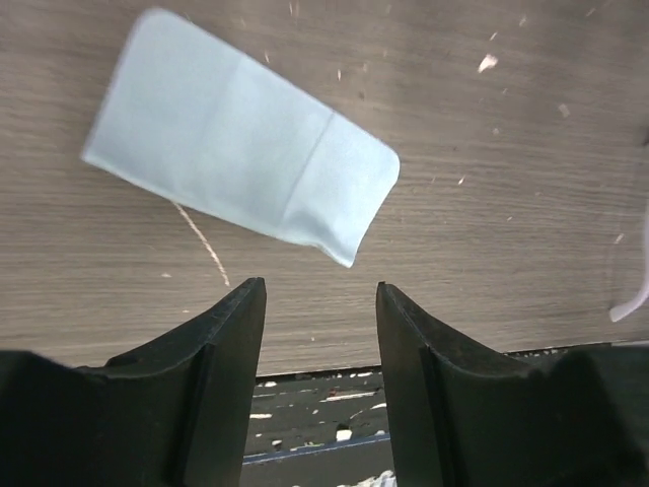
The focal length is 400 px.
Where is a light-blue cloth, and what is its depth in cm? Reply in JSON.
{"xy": [199, 126], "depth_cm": 17.4}
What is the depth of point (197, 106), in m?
0.171
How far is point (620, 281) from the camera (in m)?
0.315
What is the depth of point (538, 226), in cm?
26.3
